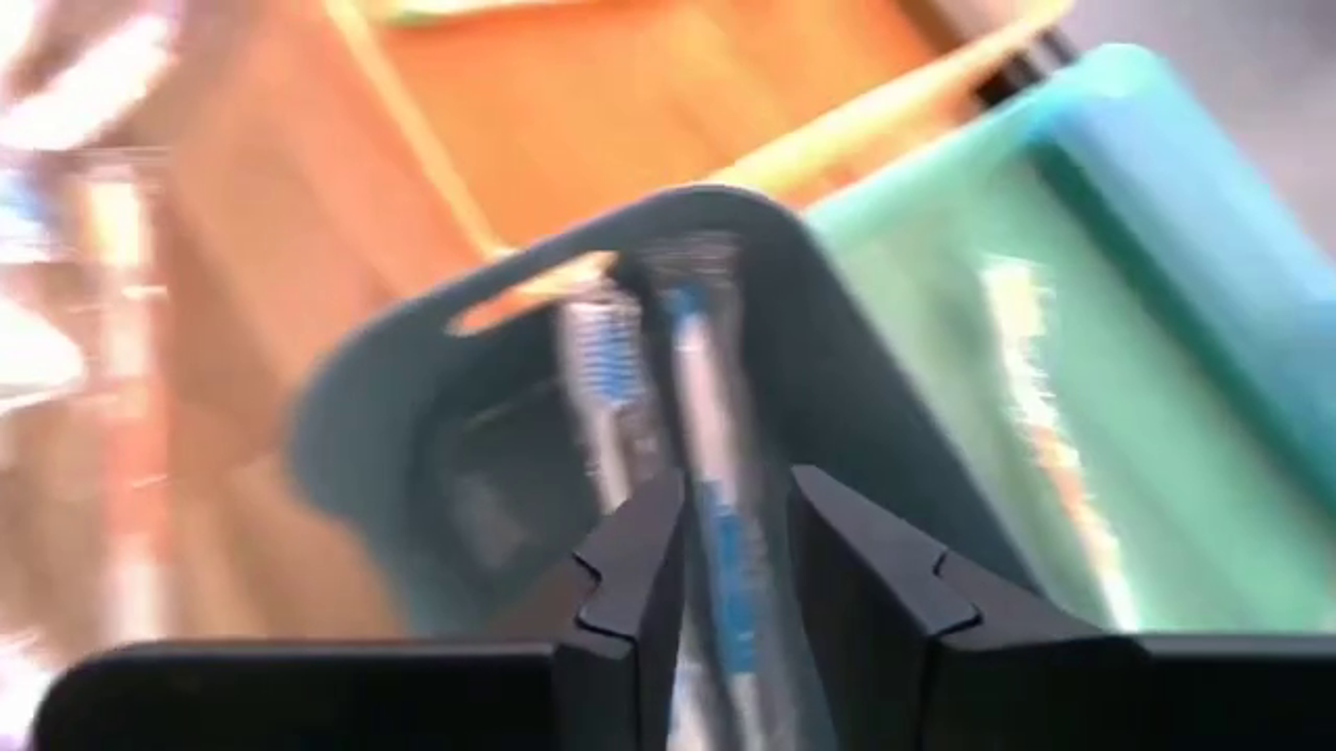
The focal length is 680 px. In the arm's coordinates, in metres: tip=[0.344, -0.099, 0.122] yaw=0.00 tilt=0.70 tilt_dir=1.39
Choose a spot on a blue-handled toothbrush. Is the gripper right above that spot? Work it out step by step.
Blue-handled toothbrush: at (721, 524)
Going straight down, the gripper lands at: (658, 548)
Gap right in the image ≈ 0.014 m
Gap up in the image ≈ 0.004 m
Image right, in the arm's axes = (cos(yaw), sin(yaw)) = (cos(0.00), sin(0.00)) = (1.000, 0.000)
Image up, in the arm's axes = (-sin(yaw), cos(yaw)) = (0.000, 1.000)
Move = gap right × image right + gap up × image up = 0.014 × (1.000, 0.000) + 0.004 × (0.000, 1.000) = (0.014, 0.004) m
Target = tip + move = (0.344, -0.099) + (0.014, 0.004) = (0.358, -0.095) m
Distance to move = √(0.014² + 0.004²) = 0.015 m
Lined up (within 0.02 m)? 0.015 < 0.02, so yes
